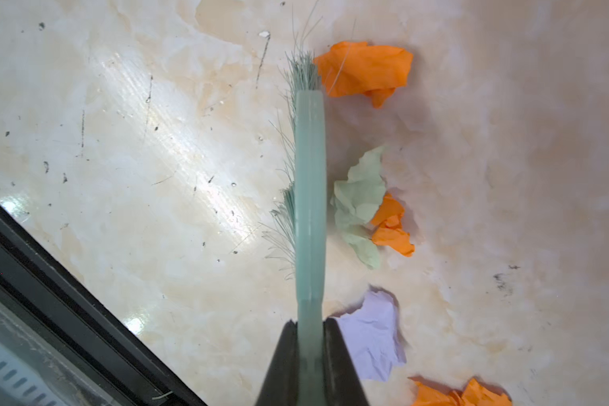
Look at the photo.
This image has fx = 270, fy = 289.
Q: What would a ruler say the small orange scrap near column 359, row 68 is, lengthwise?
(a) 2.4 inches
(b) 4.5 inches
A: a
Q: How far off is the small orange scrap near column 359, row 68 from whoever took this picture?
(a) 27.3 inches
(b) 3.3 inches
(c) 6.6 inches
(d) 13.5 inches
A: c
